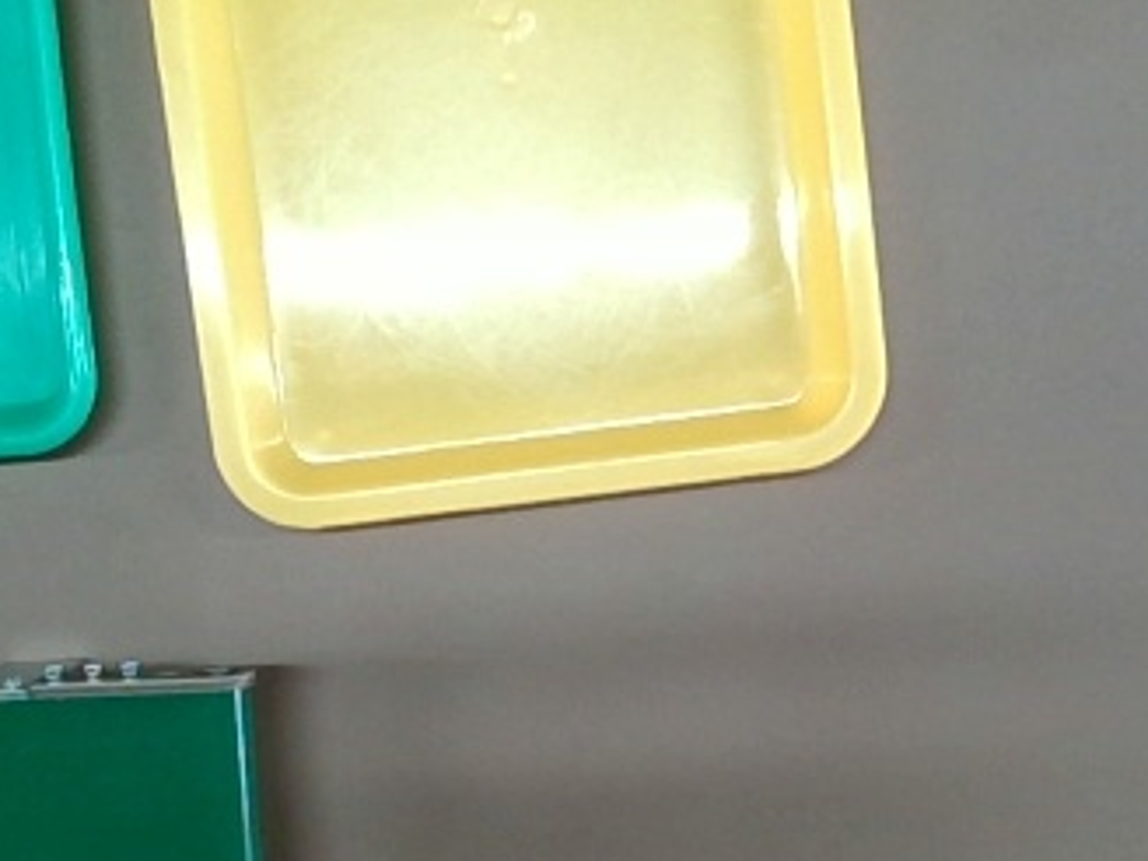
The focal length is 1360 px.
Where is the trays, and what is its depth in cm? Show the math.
Position in the image: (502, 106)
Edges: (166, 115), (856, 42)
Size in pixels = sqrt((856 - 166)^2 + (115 - 42)^2) = 694 px
True size ≈ 26.5 cm
Depth = focal length * true size / size in pixels = 1360 * 26.5 / 694 = 51.9 cm
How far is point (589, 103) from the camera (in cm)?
54.1
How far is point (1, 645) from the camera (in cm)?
56.8
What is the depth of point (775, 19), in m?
0.533
